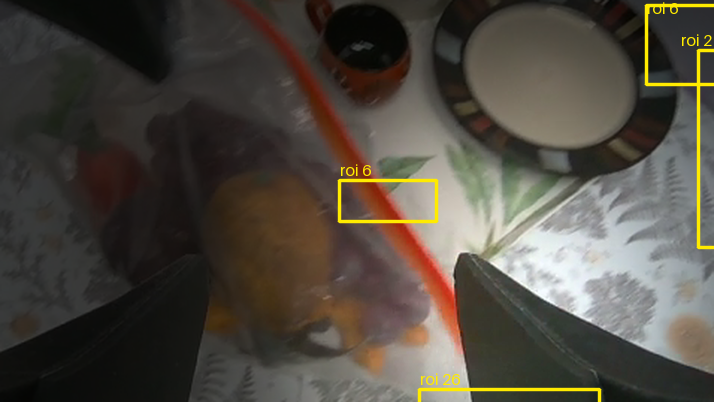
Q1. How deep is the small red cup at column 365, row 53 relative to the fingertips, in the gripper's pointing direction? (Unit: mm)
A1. 352

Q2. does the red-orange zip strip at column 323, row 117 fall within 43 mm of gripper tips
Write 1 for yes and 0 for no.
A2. 0

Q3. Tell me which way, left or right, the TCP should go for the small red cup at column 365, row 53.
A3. right

